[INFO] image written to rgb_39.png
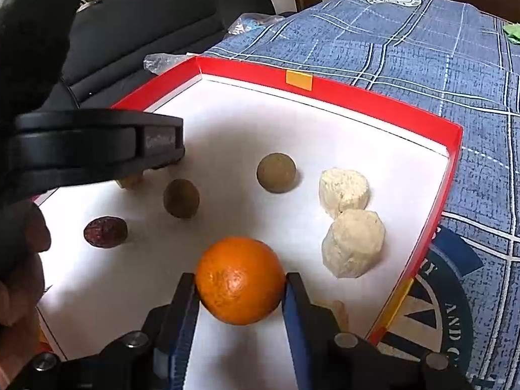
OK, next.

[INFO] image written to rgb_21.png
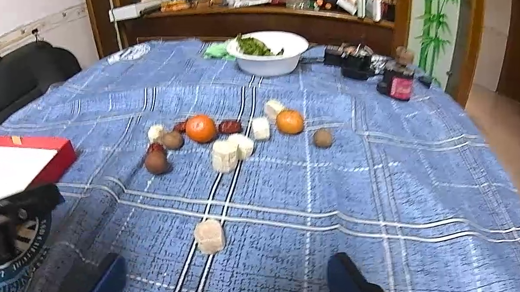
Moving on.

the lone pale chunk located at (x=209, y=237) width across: 22 millimeters
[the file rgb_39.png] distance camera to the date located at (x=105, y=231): 164 millimeters
